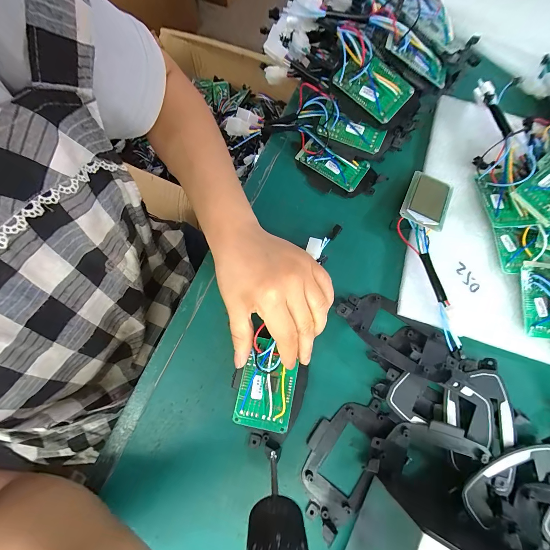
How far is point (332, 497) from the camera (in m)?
0.23
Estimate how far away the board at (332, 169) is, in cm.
31.4
